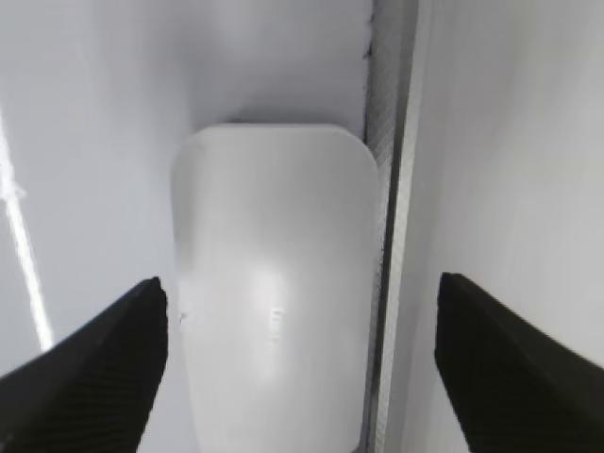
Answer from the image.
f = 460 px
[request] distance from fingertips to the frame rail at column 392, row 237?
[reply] Approximately 6.3 cm
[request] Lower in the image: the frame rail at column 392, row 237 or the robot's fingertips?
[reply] The robot's fingertips
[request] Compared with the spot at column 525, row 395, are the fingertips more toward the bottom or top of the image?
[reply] Top
